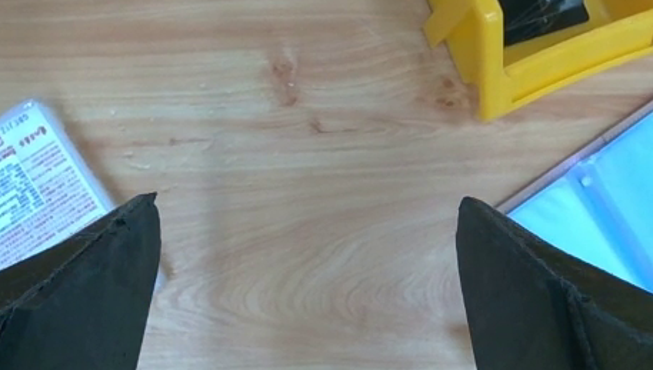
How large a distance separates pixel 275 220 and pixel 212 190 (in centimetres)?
3.6

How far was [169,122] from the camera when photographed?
0.324 metres

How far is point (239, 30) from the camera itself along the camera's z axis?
0.333m

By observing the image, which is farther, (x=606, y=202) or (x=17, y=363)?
(x=606, y=202)

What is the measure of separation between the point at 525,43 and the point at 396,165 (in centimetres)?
10.3

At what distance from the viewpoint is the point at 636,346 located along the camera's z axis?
0.071 m

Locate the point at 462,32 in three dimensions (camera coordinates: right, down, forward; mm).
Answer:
(67, -76, 303)

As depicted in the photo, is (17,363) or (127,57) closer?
(17,363)

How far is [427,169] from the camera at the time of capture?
337 mm

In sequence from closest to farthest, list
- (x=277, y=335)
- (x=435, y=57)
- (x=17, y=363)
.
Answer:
1. (x=17, y=363)
2. (x=277, y=335)
3. (x=435, y=57)

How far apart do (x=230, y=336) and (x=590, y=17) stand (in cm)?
26.8

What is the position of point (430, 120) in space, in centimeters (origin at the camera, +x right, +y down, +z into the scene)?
(5.7, -3.6, 33.9)

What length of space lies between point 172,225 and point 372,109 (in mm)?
123

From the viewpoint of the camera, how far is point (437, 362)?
12.90 inches

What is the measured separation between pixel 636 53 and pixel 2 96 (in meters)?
0.333

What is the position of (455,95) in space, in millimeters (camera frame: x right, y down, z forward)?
(71, -50, 342)

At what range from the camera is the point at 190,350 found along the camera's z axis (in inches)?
12.38

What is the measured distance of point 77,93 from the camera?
32.0cm

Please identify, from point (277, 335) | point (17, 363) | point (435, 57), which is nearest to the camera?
point (17, 363)

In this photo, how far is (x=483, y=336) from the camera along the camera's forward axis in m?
0.129

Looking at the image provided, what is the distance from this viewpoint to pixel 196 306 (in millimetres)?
317

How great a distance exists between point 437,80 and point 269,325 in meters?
0.159
